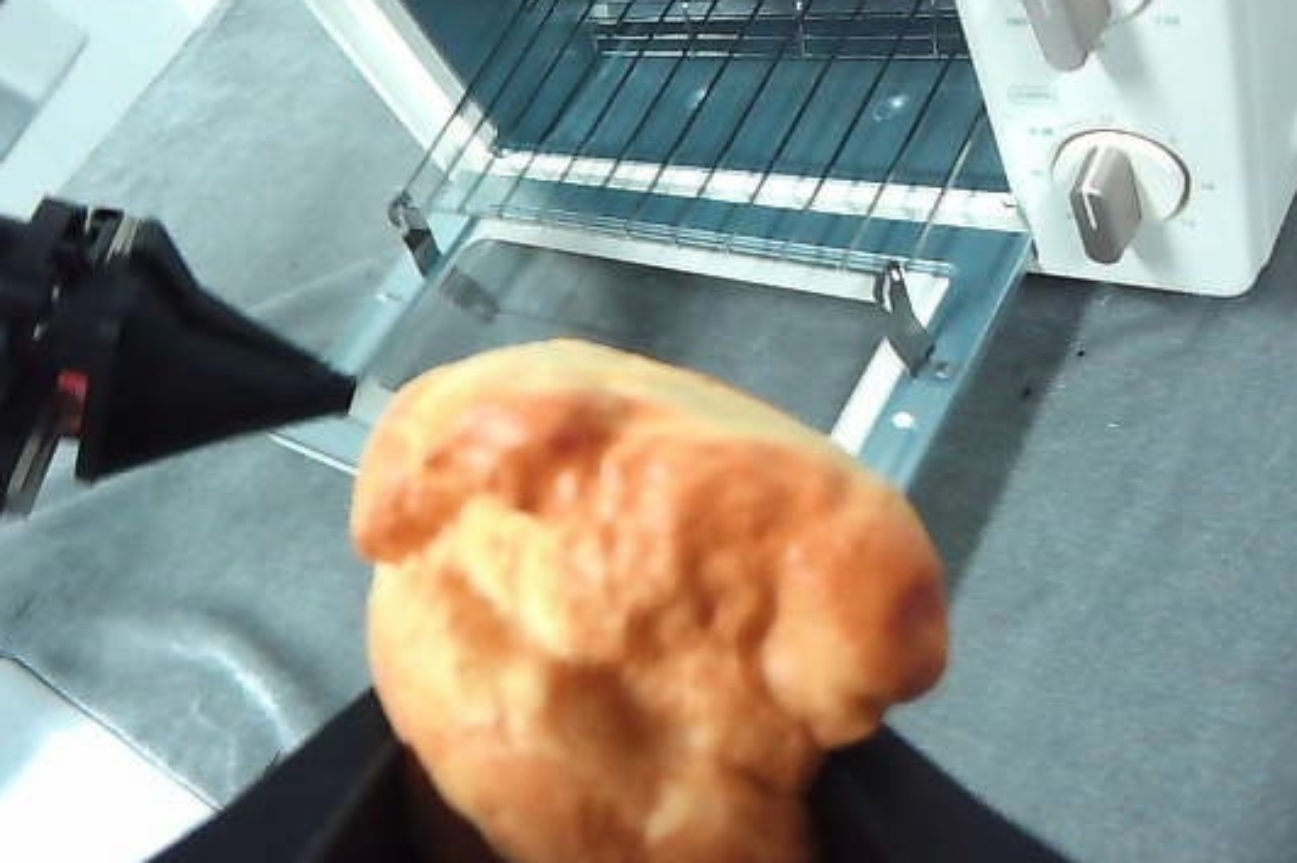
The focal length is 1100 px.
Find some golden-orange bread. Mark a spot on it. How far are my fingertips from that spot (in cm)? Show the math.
Where the fingertips would meet: pixel (606, 674), depth ≈ 12.3 cm
Golden-orange bread: pixel (652, 596), depth ≈ 8.1 cm
Forward = object depth - fingertip depth = 8.1 - 12.3 = -4.2 cm
Right of the fingertips ≈ 0.3 cm
Down from the fingertips ≈ -1.6 cm
Straight-line distance = √(forward² + right² + down²) = √((-4.2)² + 0.3² + (-1.6)²) = 4.5 cm
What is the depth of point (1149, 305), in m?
0.376
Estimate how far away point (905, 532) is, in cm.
8.6
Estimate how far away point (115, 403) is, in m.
0.356
